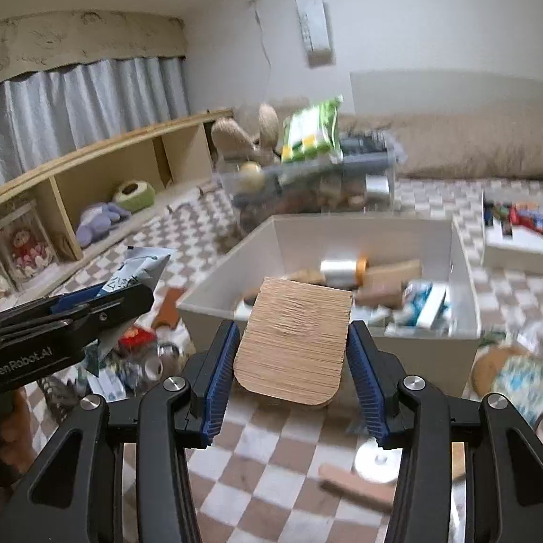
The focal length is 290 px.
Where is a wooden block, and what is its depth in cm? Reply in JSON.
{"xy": [289, 356], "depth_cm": 10.8}
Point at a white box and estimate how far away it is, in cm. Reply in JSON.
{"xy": [284, 244], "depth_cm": 52.4}
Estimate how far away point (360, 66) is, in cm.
106.3
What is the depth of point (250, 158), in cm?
55.4
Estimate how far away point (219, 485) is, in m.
0.21
